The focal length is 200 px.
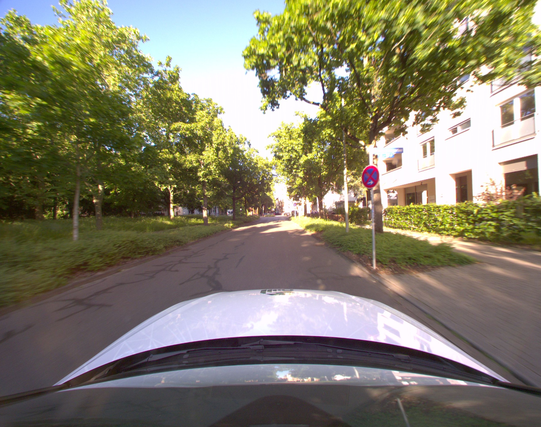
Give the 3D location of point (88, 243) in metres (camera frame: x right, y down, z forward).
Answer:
(-5.48, 0.91, 5.97)

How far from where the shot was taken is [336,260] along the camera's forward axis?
6419 mm

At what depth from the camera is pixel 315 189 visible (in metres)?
17.8

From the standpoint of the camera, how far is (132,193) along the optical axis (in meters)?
23.8

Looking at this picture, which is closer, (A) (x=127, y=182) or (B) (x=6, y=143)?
(B) (x=6, y=143)

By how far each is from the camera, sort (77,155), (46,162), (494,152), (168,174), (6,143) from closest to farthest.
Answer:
(6,143)
(46,162)
(77,155)
(494,152)
(168,174)

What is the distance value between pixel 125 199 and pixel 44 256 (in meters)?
21.6

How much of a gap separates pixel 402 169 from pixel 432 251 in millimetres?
16063

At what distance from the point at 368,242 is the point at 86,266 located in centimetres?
873

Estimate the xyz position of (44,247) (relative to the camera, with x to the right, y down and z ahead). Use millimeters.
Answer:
(-6303, 953, 5555)

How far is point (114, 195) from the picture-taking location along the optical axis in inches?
901

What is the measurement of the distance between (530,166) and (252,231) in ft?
54.5

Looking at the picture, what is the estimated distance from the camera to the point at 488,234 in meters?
8.66

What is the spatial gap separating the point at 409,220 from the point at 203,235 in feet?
41.9

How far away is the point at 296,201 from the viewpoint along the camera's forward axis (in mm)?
35945

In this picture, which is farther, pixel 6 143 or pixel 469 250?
pixel 469 250

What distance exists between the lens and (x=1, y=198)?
7.76 metres

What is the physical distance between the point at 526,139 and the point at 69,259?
717 inches

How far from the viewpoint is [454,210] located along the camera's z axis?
8856 millimetres

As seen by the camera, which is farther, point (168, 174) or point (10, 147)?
point (168, 174)

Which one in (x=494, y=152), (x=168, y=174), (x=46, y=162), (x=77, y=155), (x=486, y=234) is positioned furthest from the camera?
(x=168, y=174)

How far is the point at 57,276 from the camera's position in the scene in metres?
4.64

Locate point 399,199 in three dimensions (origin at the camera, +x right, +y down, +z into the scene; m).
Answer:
(14.59, -1.53, 23.54)
